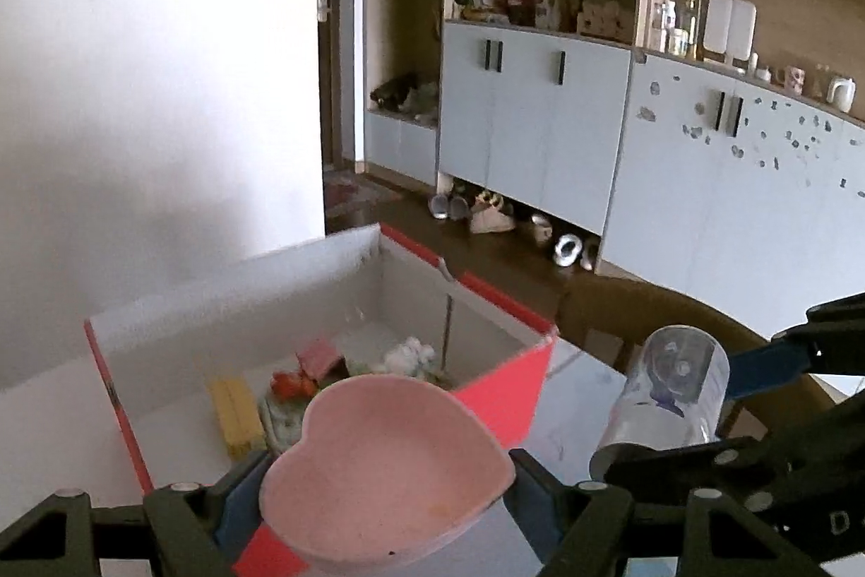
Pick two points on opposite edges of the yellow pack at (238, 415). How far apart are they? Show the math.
Actual size ≈ 3.2 cm
Edge pixels: (216, 422), (258, 410)
Apparent size = √((258 − 216)² + (422 − 410)²) = 44 px
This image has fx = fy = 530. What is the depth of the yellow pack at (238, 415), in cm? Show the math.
Distance = focal length × actual size ÷ apparent size = 530 × 3.2 ÷ 44 = 38.5 cm
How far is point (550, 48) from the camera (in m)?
1.795
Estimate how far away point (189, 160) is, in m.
1.046
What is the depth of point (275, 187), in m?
1.224
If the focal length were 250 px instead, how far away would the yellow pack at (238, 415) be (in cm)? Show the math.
Distance = focal length × actual size ÷ apparent size = 250 × 3.2 ÷ 44 = 18.2 cm
